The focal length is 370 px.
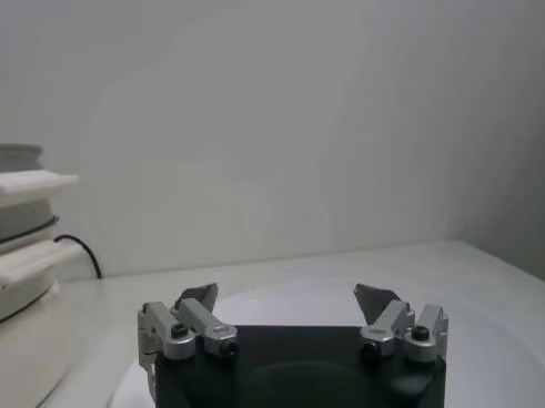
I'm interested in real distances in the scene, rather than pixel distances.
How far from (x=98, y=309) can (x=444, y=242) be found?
1.773ft

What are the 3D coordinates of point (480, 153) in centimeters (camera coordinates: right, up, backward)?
(34.1, 8.3, -60.3)

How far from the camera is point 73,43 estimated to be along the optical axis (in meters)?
0.574

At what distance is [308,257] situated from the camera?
0.607 metres

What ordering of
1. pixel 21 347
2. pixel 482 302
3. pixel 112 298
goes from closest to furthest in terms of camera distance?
1. pixel 21 347
2. pixel 482 302
3. pixel 112 298

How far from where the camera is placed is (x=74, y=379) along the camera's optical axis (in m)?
0.333

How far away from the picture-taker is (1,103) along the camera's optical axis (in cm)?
58.9

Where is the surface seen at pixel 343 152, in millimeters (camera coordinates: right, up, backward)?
(115, 83, -595)

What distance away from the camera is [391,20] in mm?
564

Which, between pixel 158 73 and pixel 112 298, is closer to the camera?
pixel 112 298

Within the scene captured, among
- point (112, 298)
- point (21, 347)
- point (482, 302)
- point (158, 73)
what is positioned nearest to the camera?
point (21, 347)

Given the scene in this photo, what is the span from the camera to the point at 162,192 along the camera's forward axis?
600 mm

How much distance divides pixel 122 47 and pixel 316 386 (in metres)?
0.598

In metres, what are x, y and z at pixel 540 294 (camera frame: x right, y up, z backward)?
(0.293, -0.099, -0.399)

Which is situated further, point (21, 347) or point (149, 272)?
point (149, 272)

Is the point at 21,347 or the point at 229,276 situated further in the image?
the point at 229,276

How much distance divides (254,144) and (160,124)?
0.154 m

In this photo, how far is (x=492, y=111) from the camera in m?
0.593

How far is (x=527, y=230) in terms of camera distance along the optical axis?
628 mm

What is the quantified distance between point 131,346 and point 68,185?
187 millimetres

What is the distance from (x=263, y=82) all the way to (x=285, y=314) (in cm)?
36.0

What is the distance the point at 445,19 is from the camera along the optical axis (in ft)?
1.858

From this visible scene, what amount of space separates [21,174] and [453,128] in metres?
0.587
